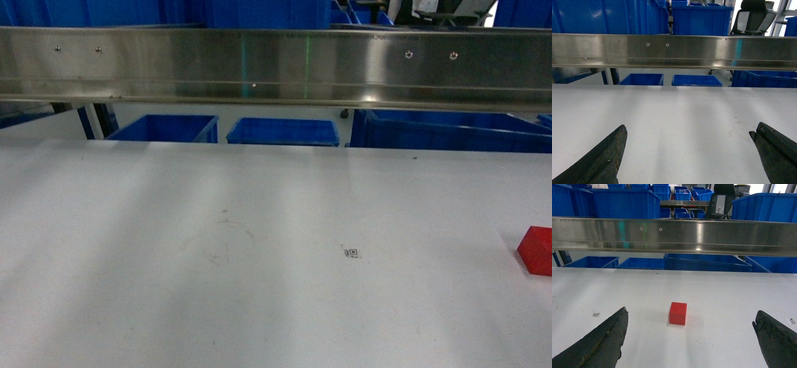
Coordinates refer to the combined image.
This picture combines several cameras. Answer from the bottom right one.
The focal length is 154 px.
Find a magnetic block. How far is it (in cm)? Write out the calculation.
Location: (678, 313)
Edges: (676, 324), (678, 302)
Size in the image = √((678 - 676)² + (324 - 302)²) = 22 px
Physical size ≈ 4.8 cm
Depth = focal length · physical size / size in the image = 154 · 4.8 / 22 = 33.6 cm
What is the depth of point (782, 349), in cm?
7.6
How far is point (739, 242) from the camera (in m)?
0.472
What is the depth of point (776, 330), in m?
0.080
